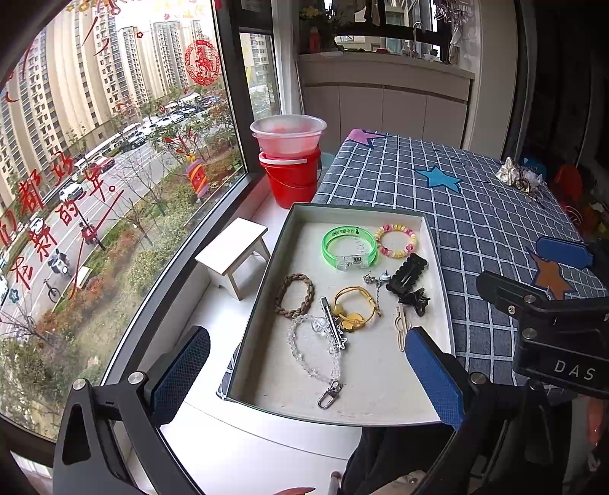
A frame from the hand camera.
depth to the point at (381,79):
1.079 m
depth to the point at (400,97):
1.137 m
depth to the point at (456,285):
0.274 m
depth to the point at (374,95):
1.183 m
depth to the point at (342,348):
0.231 m
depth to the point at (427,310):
0.251 m
